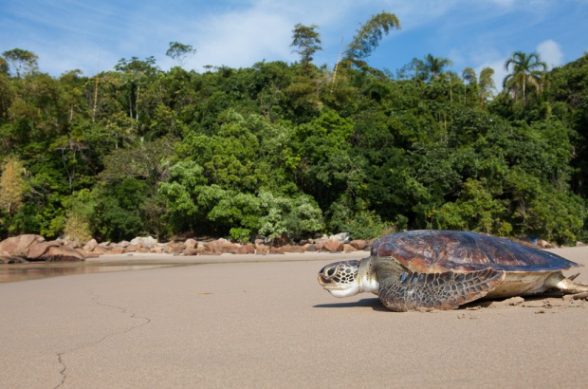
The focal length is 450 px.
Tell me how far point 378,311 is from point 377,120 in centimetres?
2448

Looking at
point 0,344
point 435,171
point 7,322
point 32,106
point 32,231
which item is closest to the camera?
point 0,344

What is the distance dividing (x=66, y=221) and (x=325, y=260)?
2132 centimetres

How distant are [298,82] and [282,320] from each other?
97.7 ft

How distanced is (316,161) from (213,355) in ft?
75.3

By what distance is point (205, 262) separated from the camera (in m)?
16.4

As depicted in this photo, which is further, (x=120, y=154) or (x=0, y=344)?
(x=120, y=154)

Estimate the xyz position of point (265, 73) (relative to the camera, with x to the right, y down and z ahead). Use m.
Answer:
(-2.27, -9.50, 35.75)

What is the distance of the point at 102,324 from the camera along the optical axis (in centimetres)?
431

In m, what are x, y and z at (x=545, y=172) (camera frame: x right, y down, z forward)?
(13.52, -1.20, 24.42)

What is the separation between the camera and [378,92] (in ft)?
109

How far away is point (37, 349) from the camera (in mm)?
3244

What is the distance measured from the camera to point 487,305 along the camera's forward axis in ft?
14.4

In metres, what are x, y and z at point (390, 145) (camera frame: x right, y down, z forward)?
(5.56, -2.82, 26.28)

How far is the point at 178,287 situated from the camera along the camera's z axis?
8.01 meters

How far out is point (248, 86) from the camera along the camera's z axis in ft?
117

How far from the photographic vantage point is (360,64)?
4006 centimetres

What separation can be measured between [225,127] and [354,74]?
569 inches

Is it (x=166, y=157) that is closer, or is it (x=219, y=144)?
(x=219, y=144)

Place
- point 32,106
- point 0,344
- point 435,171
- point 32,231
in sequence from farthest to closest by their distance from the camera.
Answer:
point 32,106 > point 32,231 > point 435,171 > point 0,344

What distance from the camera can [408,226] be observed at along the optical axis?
25094 millimetres

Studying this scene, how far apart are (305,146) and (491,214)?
10.2m

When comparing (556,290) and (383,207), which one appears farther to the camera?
(383,207)
